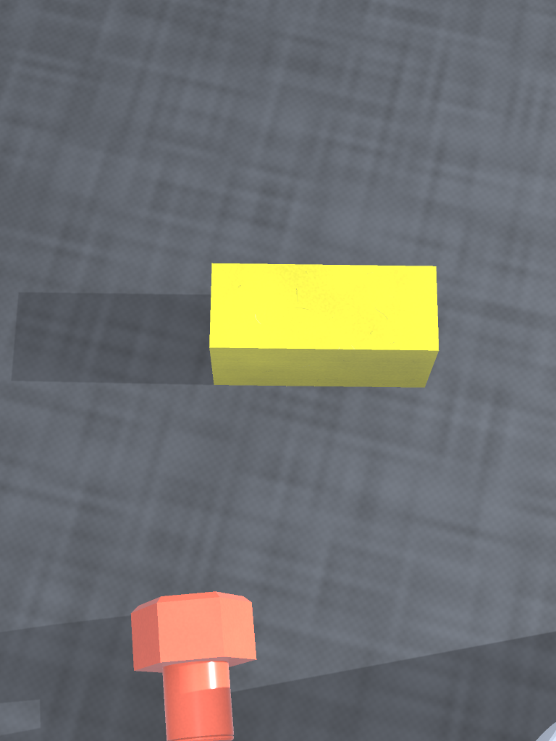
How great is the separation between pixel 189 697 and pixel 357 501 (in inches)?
3.33

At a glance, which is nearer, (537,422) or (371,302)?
(371,302)

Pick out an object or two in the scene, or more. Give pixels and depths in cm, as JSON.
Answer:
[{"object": "block", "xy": [323, 325], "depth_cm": 38.5}]

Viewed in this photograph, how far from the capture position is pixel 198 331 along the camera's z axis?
0.42 m

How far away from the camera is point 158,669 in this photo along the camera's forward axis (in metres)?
0.38

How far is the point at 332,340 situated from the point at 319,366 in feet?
0.06

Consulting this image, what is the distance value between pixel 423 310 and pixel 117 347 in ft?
0.34

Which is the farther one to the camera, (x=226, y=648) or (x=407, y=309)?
(x=407, y=309)

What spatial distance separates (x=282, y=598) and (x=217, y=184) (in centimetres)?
14.4

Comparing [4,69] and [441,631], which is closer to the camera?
[441,631]

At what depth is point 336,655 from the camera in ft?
1.27

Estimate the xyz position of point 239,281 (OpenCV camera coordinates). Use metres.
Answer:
(-0.012, -0.027, 0.389)

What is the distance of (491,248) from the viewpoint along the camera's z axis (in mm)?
433

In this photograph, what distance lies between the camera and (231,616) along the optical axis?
36.6cm

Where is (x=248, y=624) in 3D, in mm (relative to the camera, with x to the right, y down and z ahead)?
(-9, 75, 374)

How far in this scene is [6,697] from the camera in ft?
1.26

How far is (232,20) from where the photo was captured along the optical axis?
46.1 cm

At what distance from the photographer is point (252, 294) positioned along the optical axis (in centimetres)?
38.8
